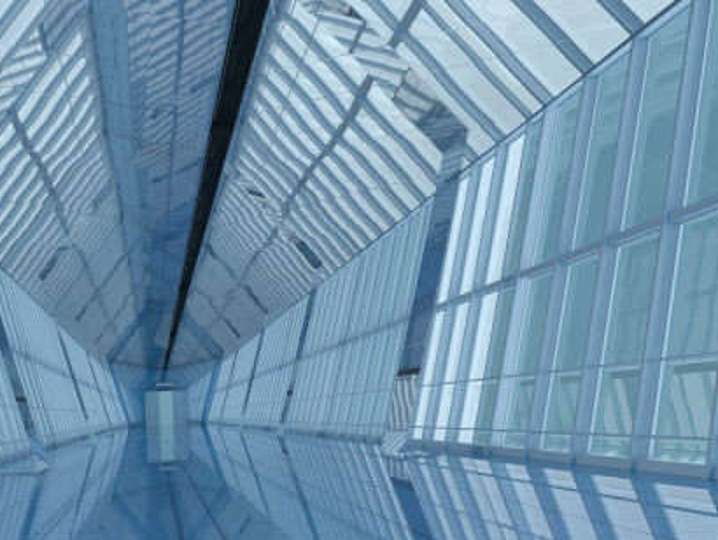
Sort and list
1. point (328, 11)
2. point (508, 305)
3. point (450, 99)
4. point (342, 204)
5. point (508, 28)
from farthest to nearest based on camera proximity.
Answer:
point (508, 305) → point (342, 204) → point (450, 99) → point (508, 28) → point (328, 11)

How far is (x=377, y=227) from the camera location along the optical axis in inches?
1326

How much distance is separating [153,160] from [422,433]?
17.2ft

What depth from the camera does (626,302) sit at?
107 feet

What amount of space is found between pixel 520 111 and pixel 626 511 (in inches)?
470

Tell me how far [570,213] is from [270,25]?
25.7ft

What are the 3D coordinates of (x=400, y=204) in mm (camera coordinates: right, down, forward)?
(797, -1314, 29788)

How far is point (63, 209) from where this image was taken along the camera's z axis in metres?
25.1

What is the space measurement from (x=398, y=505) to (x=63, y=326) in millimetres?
48665

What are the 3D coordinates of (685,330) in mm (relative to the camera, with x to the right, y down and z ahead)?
(6381, 1002, 31565)

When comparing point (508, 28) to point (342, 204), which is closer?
point (508, 28)

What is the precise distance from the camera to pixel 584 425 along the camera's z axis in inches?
656

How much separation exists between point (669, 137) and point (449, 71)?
19107 mm

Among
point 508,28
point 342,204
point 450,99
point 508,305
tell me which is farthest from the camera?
point 508,305

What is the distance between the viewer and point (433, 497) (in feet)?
38.1

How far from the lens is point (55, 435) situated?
39.0 metres

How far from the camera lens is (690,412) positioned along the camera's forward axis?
30826 millimetres

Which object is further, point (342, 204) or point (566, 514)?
point (342, 204)

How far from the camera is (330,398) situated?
1591 inches

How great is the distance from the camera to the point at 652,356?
14744 mm

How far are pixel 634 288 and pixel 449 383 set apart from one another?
12.4 meters

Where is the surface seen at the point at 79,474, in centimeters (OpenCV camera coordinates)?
(-345, 245, 1908)
